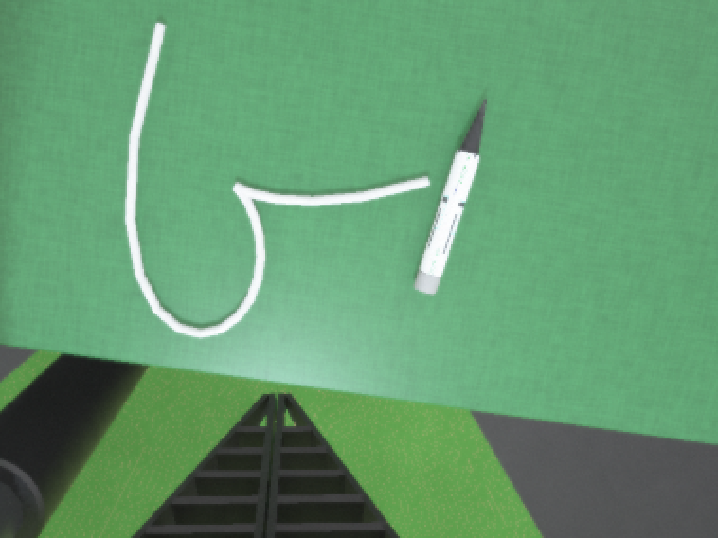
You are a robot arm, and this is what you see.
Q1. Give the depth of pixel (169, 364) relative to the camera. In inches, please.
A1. approximately 18.1 inches

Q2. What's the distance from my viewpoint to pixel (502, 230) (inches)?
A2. approximately 18.0 inches

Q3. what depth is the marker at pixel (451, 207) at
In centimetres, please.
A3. approximately 43.4 centimetres

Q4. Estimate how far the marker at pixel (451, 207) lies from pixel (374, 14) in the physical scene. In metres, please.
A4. approximately 0.140 metres

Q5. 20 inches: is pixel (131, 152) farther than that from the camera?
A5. nope

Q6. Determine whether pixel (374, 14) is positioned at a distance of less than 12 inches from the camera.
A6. nope

